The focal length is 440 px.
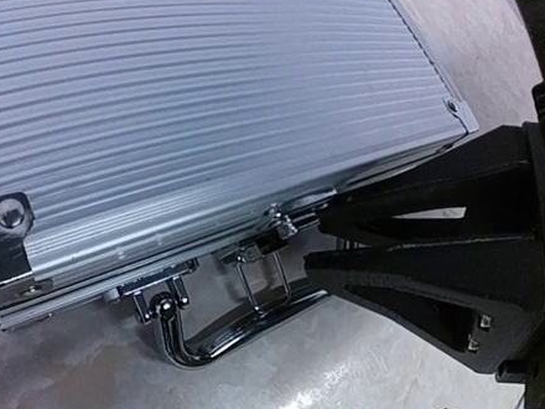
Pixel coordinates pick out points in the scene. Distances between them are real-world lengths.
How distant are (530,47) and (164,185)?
0.609 m

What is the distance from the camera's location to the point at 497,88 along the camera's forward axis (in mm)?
398

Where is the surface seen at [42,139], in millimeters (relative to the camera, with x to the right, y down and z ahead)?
(-58, -17, 100)

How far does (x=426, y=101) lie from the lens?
0.183 metres

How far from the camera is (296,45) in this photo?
156 millimetres

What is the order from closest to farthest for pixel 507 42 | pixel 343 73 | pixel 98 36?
pixel 98 36, pixel 343 73, pixel 507 42

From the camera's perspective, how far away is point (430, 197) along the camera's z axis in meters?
0.138

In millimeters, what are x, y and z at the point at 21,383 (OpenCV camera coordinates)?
(-91, 63, 131)

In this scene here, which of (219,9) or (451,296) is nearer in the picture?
(451,296)

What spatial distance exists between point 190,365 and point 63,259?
82 mm

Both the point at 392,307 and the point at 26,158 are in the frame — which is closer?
the point at 26,158

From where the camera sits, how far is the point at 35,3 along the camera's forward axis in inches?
4.34

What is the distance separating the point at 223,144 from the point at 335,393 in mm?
135

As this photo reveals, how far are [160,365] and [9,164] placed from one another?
0.330ft

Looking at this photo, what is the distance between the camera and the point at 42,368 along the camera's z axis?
0.137 m

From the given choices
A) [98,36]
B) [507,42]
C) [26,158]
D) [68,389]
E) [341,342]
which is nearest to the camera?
[26,158]

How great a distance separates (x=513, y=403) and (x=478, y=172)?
228mm

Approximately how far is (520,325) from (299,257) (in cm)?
12.2

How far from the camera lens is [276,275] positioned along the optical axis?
7.83 inches

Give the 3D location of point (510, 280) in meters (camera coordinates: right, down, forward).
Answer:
(0.061, 0.019, 0.099)

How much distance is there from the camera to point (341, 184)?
0.150 meters

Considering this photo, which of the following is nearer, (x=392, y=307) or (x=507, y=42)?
(x=392, y=307)

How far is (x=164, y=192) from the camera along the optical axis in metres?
0.111
